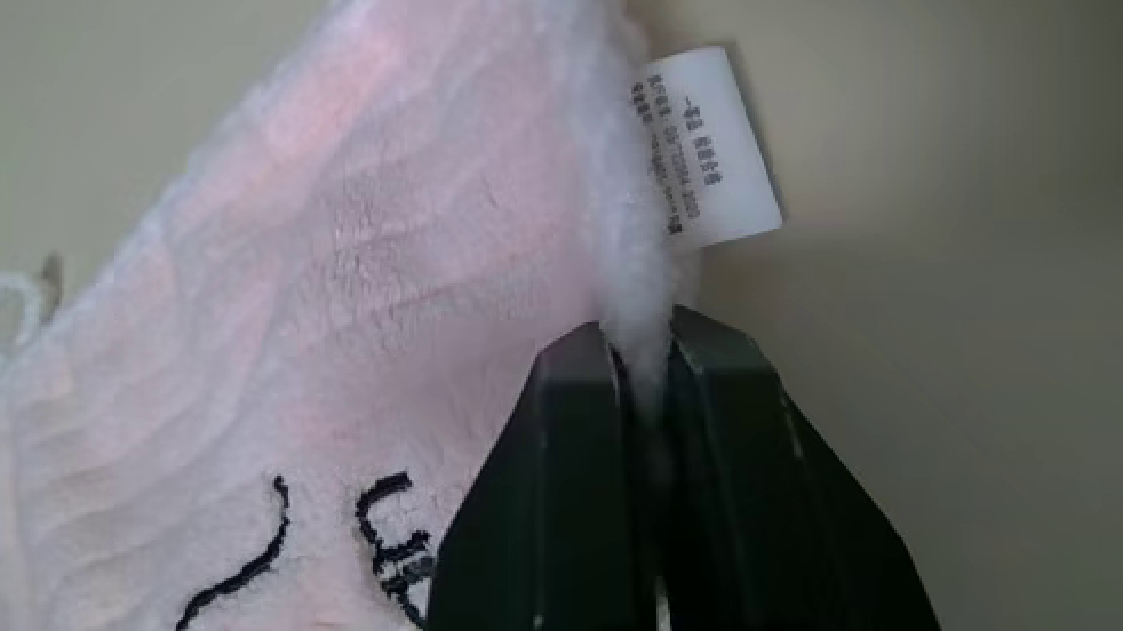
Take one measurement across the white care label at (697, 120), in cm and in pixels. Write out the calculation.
Physical size ≈ 2.4 cm
Edges: (678, 52), (732, 242)
Size in pixels = sqrt((732 - 678)^2 + (242 - 52)^2) = 198 px
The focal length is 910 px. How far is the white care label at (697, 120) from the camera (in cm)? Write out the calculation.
Distance from the camera = focal length * physical size / size in pixels = 910 * 2.4 / 198 = 11.0 cm
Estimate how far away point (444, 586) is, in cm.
6.5
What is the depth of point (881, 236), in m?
0.10
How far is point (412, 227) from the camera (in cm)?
12.2
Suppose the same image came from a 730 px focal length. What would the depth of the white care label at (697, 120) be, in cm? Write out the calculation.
Distance from the camera = focal length * physical size / size in pixels = 730 * 2.4 / 198 = 8.8 cm
